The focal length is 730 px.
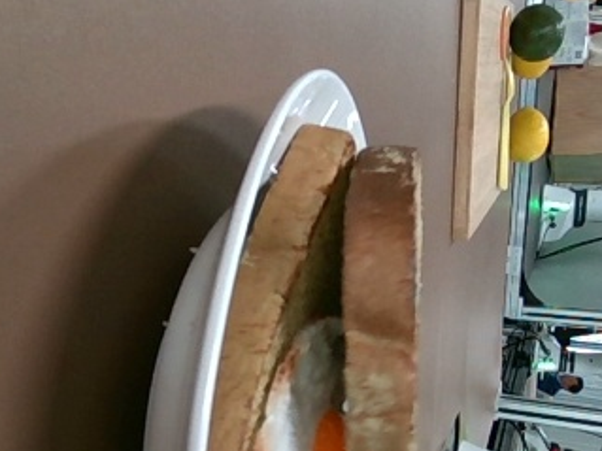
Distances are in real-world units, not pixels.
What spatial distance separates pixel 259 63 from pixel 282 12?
0.100 feet

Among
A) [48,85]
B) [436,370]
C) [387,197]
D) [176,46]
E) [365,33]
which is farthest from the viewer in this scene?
[436,370]

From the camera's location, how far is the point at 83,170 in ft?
0.57

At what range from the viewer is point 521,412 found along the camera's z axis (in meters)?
1.52

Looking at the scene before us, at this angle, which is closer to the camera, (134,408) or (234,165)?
(134,408)

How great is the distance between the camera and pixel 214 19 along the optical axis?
0.775ft

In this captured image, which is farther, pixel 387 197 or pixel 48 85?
pixel 387 197

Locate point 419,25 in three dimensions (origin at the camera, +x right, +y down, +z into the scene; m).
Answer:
(0.081, -0.138, 0.536)

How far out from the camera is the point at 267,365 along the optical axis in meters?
0.16

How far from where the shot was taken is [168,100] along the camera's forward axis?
0.690 feet

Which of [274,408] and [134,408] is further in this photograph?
[134,408]

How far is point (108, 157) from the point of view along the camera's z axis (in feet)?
0.60

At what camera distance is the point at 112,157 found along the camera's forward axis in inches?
7.24

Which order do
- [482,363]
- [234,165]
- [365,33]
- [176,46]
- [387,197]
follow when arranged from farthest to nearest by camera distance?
1. [482,363]
2. [365,33]
3. [234,165]
4. [176,46]
5. [387,197]

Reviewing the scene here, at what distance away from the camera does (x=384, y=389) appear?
0.17 meters

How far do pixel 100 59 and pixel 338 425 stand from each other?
0.374ft

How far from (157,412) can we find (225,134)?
0.373 feet

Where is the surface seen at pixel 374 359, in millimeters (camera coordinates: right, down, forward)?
(17, 32, 174)

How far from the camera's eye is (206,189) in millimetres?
235

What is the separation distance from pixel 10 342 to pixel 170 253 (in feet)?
0.23

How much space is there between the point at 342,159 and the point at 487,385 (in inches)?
44.17

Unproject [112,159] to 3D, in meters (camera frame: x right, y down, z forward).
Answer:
(-0.048, -0.017, 0.184)

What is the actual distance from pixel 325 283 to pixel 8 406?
84mm
